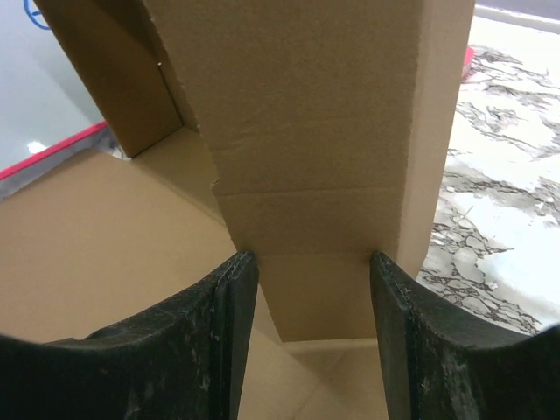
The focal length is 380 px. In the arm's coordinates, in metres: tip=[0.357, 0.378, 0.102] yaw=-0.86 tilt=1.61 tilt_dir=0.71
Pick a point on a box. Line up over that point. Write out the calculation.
Box: at (311, 87)
Going straight down, the gripper lands at: (311, 260)
Gap right in the picture ≈ 0.009 m
Gap up in the picture ≈ 0.003 m
Picture right, in the arm's axes = (cos(yaw), sin(yaw)) = (cos(-0.86), sin(-0.86)) = (0.652, -0.758)
Picture up, in the arm's axes = (-sin(yaw), cos(yaw)) = (0.758, 0.652)
Move = gap right × picture right + gap up × picture up = 0.009 × (0.652, -0.758) + 0.003 × (0.758, 0.652) = (0.008, -0.005) m
Goal = tip + move = (0.357, 0.378) + (0.008, -0.005) = (0.365, 0.373) m
Length of the move = √(0.008² + (-0.005)²) = 0.009 m
Lined up before moving (within 0.02 m)? 0.009 < 0.02, so yes
